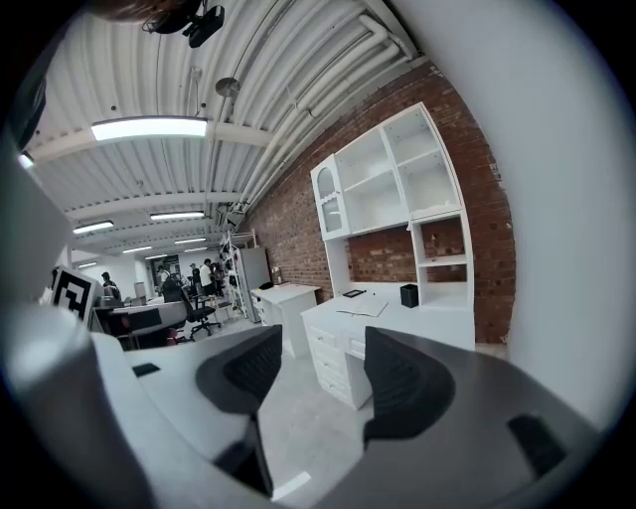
Q1. Is the notebook at [363, 310] more distant from the camera than 2 m? True or false?
A1. False

Q2. Could you estimate how far the spot at [442, 188] is from the camera? Round it. Use a full sentence.
A2. From the lens, the spot at [442, 188] is about 0.76 m away.

Q3. Roughly how far is the spot at [192, 248] from the notebook at [363, 310] in the actual scene? Round it. Use a full sentence.
A3. The direct distance between the spot at [192, 248] and the notebook at [363, 310] works out to 5.42 m.

Q4. depth from camera for the spot at [347, 345]
Round it. Use a full sentence.
A4. As far as I can tell, the spot at [347, 345] is 0.76 m from the camera.

Q5. i need the depth for the spot at [394, 284]
Round it. Use a full sentence.
A5. The image puts the spot at [394, 284] at a depth of 1.12 m.

Q6. how far is it the spot at [288, 125] to the spot at [204, 254]
Round it. Use a full sentence.
A6. As the crow flies, the spot at [288, 125] to the spot at [204, 254] is 4.75 m.

